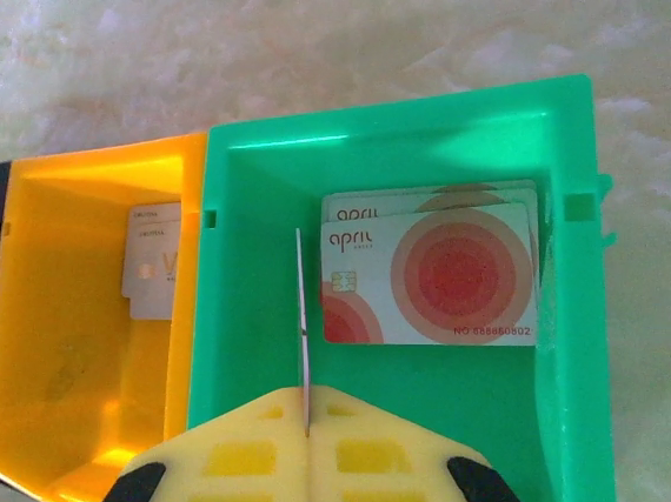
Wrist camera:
Operator: If a hook dragged the card seen at (x=437, y=276) horizontally until it reached the nearer side edge of the picture, would it move right or left?
Robot: Right
Operator: If the robot grabbed at the view's centre and missed the card seen at (x=437, y=276), which way should the next attempt move, right or left?
Robot: Right
